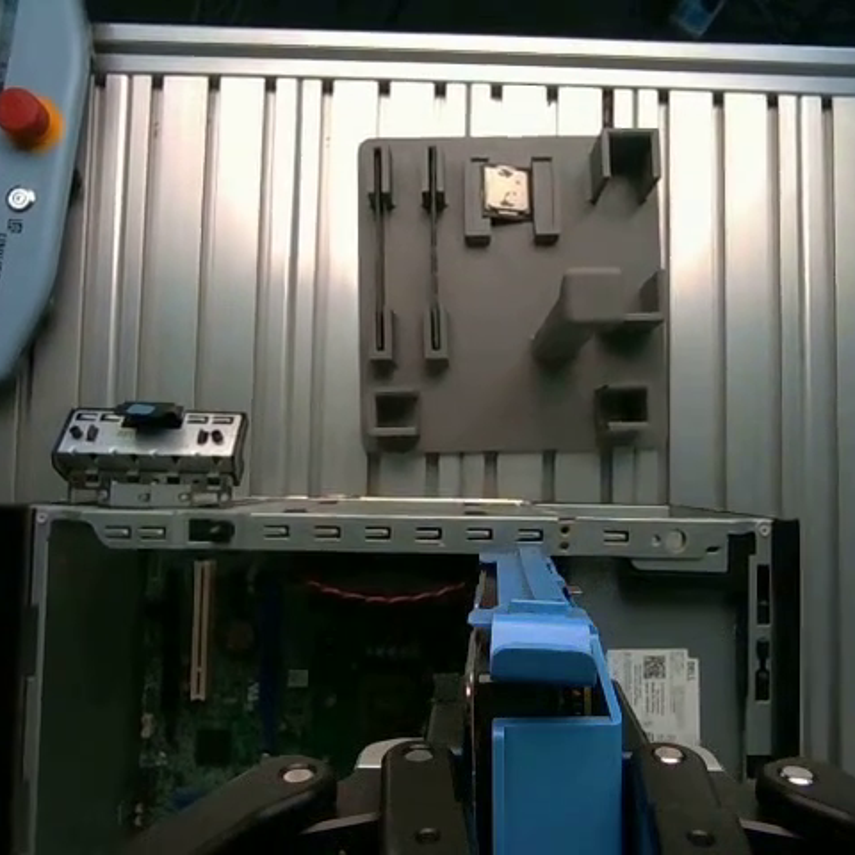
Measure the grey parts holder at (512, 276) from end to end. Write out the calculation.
Physical size ≈ 21.5 cm
Endpoints: (510, 140), (516, 449)
Size in pixels = √((516 − 510)² + (449 − 140)²) = 309 px
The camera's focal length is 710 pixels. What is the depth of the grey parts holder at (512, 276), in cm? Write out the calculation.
Distance = focal length × physical size ÷ size in pixels = 710 × 21.5 ÷ 309 = 49.4 cm
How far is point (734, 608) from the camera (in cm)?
32.0
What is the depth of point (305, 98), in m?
0.49
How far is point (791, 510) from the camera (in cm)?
48.8
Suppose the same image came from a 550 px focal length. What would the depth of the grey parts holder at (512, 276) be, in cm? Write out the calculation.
Distance = focal length × physical size ÷ size in pixels = 550 × 21.5 ÷ 309 = 38.3 cm
